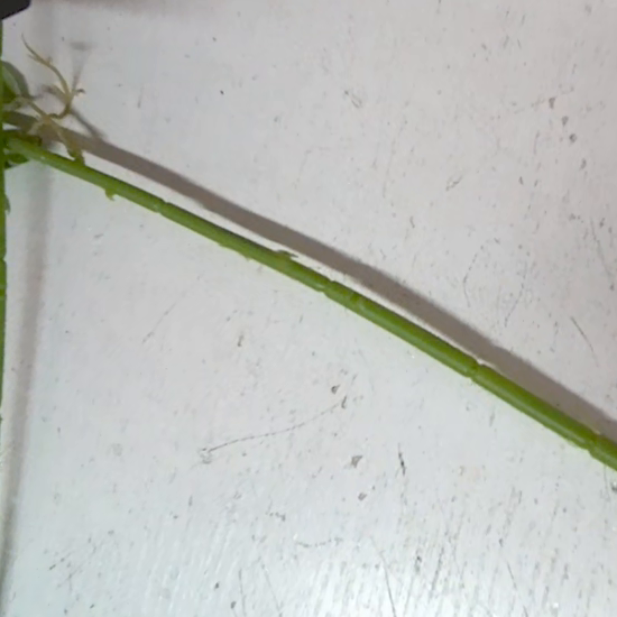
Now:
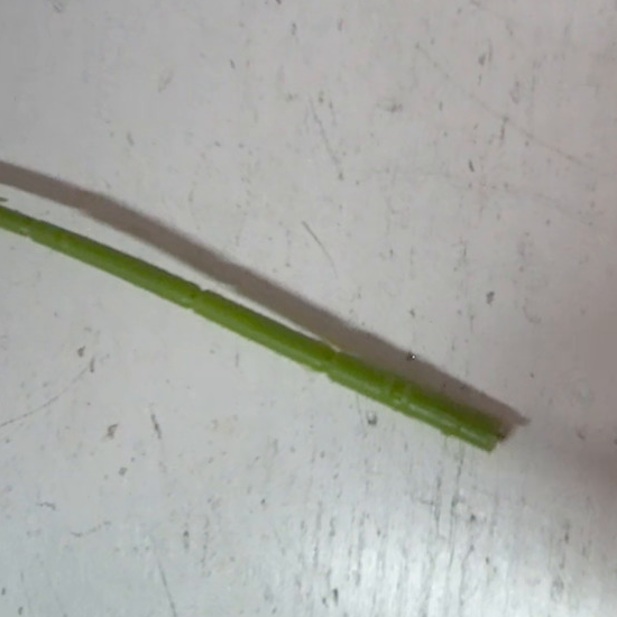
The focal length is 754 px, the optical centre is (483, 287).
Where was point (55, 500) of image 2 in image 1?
[287, 513]
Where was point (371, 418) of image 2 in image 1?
[616, 487]
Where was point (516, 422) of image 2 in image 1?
out of view
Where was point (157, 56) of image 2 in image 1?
[450, 161]
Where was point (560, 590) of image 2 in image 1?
out of view
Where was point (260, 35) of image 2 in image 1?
[552, 163]
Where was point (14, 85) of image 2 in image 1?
[301, 157]
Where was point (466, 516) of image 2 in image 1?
out of view
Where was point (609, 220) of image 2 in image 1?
out of view
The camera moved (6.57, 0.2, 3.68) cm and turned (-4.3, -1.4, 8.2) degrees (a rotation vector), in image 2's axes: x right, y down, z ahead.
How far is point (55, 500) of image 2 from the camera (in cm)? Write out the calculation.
In image 1: (287, 513)
Lens distortion: small, but non-square pixels can throw off triangulation
Depth by eye ≈ 19.5 cm
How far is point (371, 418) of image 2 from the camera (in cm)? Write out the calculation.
In image 1: (616, 487)
Lens distortion: small, but non-square pixels can throw off triangulation
Depth by eye ≈ 15.4 cm
